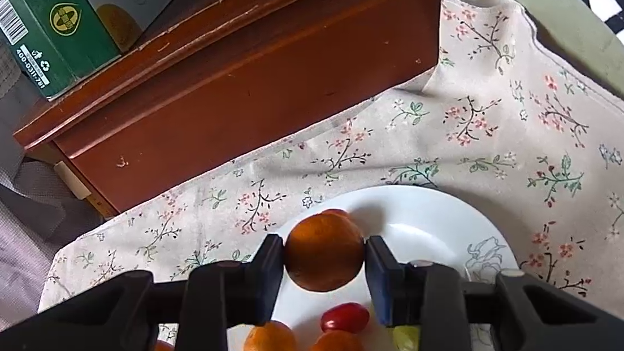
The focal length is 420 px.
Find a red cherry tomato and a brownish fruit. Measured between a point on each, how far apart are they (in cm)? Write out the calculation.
Red cherry tomato: pixel (350, 318), depth ≈ 23.6 cm
Brownish fruit: pixel (325, 249), depth ≈ 13.8 cm
Gap in the image plane ≈ 7.0 cm
Depth gap = 23.6 - 13.8 = 9.8 cm
Distance = √(gap in the image plane² + depth gap²) = √(7.0² + 9.8²) = 12.0 cm
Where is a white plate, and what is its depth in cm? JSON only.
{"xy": [423, 224], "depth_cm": 27.8}
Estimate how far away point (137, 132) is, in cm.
39.1
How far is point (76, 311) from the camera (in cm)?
6.9
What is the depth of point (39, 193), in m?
0.546
